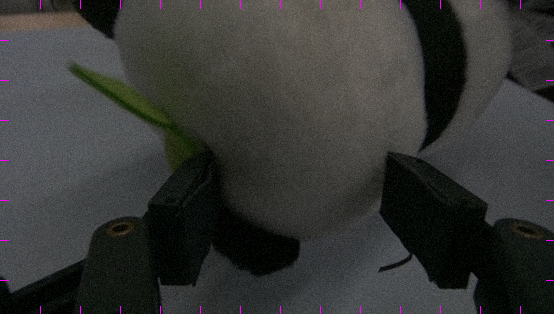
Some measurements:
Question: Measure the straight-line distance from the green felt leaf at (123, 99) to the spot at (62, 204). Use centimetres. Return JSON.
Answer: {"estimate_cm": 8.6}

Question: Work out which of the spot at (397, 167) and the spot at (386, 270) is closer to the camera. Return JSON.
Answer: {"estimate": "spot at (397, 167)"}

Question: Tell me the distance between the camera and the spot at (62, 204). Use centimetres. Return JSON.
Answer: {"estimate_cm": 13.7}

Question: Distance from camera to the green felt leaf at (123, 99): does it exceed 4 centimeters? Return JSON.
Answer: {"estimate": true}

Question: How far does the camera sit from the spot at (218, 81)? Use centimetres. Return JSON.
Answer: {"estimate_cm": 9.1}

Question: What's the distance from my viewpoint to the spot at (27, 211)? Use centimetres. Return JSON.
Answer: {"estimate_cm": 13.1}

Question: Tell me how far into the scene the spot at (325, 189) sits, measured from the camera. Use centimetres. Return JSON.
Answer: {"estimate_cm": 10.2}

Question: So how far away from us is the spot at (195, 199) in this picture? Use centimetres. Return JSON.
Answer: {"estimate_cm": 7.2}

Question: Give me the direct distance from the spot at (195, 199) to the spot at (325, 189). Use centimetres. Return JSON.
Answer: {"estimate_cm": 4.9}

